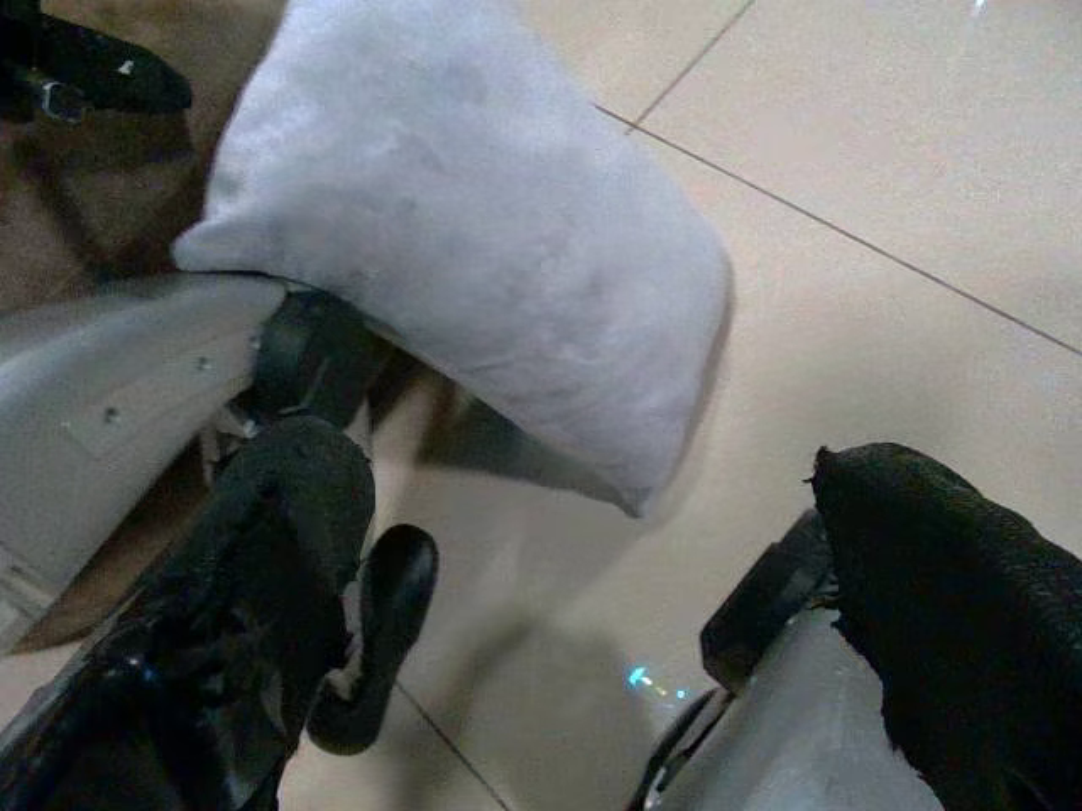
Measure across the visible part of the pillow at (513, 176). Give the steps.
Real span ~ 19.9 cm
Edge pixels: (418, 355), (567, 78)
Span in the image = sqrt((567 - 418)**2 + (355 - 78)**2) = 315 px
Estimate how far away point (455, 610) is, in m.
0.624
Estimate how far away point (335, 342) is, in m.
0.377
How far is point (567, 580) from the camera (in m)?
0.600
